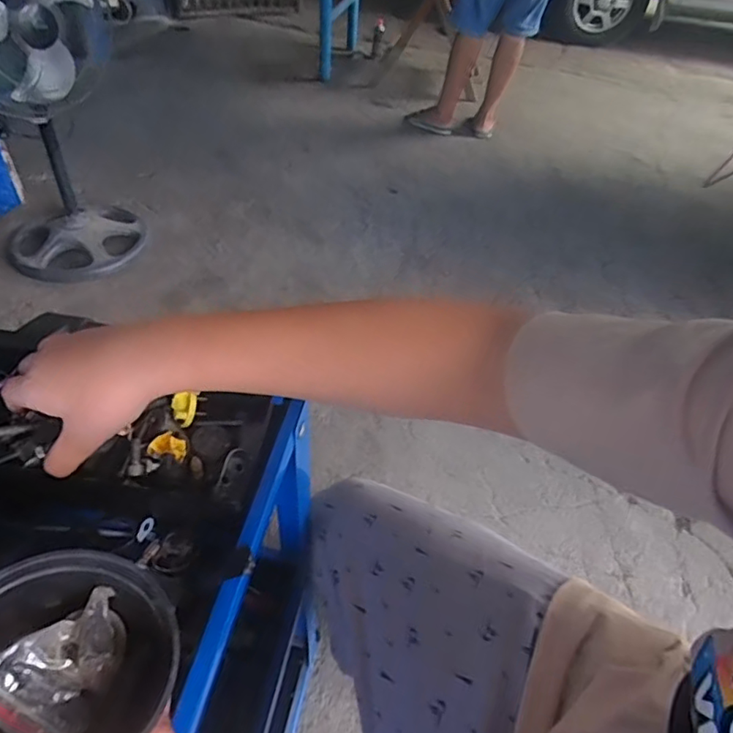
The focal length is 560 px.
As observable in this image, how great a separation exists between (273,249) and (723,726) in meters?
1.778

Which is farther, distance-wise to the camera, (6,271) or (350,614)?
(6,271)

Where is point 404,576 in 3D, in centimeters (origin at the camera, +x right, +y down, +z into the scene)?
(3.4, 18.8, 51.4)

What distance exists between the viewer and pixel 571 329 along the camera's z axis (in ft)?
1.009

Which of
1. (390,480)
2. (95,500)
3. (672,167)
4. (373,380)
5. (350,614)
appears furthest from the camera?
(672,167)

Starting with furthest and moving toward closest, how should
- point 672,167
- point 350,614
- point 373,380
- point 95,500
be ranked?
point 672,167 > point 350,614 > point 95,500 > point 373,380

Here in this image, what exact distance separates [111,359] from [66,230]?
1.512 m

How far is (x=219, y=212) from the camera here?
1.906 m

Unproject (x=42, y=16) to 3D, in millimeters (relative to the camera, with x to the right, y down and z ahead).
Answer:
(-716, -772, 1178)

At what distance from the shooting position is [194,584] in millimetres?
387

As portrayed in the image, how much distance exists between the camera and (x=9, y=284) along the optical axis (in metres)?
1.502

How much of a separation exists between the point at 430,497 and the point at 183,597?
2.966ft

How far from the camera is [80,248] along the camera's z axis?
1.585m

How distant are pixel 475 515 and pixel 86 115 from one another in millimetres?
1615

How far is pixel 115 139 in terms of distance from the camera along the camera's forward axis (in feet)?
5.720

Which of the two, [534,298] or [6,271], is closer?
[6,271]

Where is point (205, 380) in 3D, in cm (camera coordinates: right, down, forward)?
(-10.4, 0.8, 35.7)

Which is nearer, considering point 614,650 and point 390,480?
point 614,650

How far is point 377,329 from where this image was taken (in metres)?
0.344

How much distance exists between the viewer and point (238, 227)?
1921mm

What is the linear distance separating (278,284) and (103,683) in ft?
4.667

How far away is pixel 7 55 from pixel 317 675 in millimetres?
1419

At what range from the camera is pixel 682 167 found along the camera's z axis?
2.354 metres
